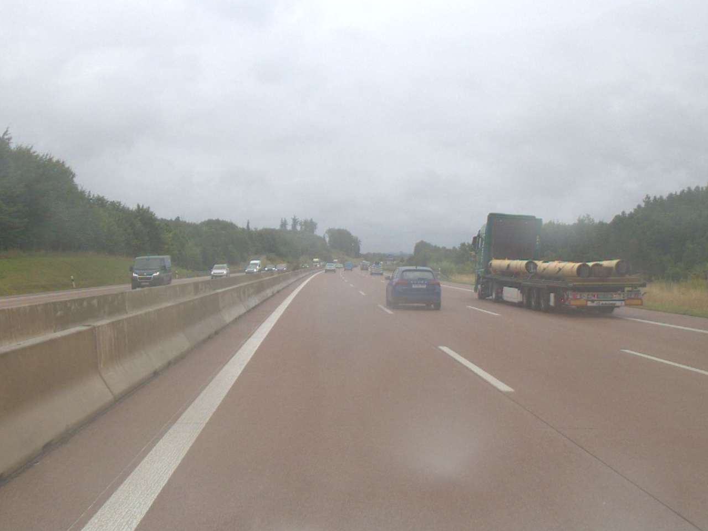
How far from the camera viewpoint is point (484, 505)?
5.85 meters

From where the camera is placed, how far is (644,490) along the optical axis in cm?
632

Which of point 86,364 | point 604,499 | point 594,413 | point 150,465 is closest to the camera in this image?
point 604,499

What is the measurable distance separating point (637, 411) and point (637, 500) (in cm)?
388

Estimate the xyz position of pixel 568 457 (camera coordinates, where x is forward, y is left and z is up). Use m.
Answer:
(7.46, -1.77, -1.51)

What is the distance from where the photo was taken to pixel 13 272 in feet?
257

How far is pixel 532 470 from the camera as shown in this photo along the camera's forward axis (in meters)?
6.92

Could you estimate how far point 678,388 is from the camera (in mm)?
11712

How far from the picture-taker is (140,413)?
9066 millimetres

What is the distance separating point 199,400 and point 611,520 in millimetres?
5475

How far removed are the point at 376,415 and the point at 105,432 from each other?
2.81m

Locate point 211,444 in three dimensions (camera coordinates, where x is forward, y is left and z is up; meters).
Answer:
(7.56, 1.20, -1.45)

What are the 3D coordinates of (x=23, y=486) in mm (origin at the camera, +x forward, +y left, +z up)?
(6047, 2251, -1431)

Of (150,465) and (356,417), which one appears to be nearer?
(150,465)

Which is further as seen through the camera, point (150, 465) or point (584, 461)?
point (584, 461)

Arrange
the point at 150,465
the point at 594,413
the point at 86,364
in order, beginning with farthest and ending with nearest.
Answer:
the point at 594,413 > the point at 86,364 > the point at 150,465

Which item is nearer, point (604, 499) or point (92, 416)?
point (604, 499)

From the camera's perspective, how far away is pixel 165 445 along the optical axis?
7518 millimetres

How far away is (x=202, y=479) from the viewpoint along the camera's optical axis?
20.8 ft

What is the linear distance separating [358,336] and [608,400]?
30.1 feet

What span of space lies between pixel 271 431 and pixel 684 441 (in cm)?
373

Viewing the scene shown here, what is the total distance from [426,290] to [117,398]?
21.0 m

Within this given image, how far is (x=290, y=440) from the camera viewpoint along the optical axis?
7782 mm
